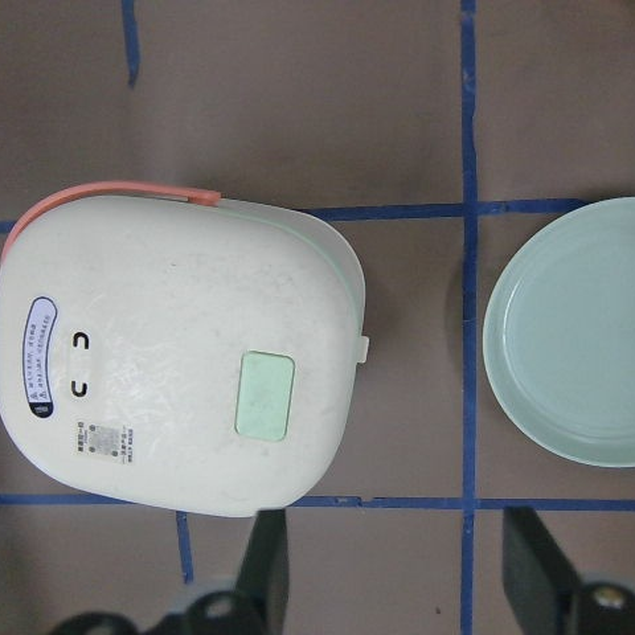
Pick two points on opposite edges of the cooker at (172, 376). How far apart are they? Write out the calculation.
Actual size ≈ 17.1 cm
Edges: (151, 506), (203, 189)
Size in the image = √((203 − 151)² + (506 − 189)²) = 321 px
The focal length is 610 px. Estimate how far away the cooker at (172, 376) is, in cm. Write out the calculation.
Depth = focal length × actual size ÷ size in the image = 610 × 17.1 ÷ 321 = 32.5 cm
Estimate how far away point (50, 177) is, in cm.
47.5
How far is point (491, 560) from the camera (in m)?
0.51
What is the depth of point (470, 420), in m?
0.49
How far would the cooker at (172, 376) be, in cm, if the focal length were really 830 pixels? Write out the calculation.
Depth = focal length × actual size ÷ size in the image = 830 × 17.1 ÷ 321 = 44.2 cm
